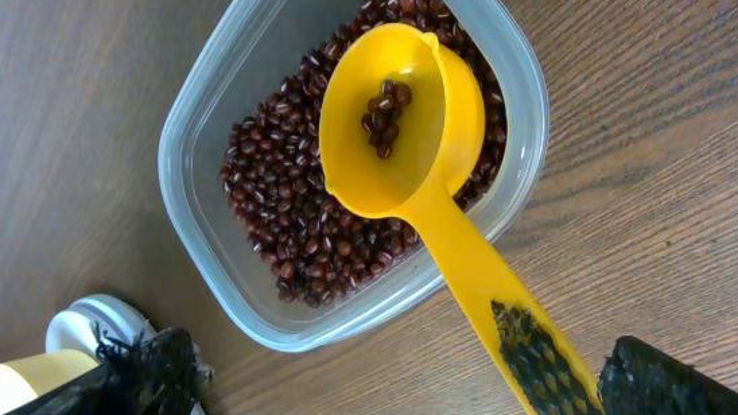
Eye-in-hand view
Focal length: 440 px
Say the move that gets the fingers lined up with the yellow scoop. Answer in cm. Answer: Left: 0.1 centimetres / up: 0.5 centimetres
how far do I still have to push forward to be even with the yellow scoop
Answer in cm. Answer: 8.6 centimetres
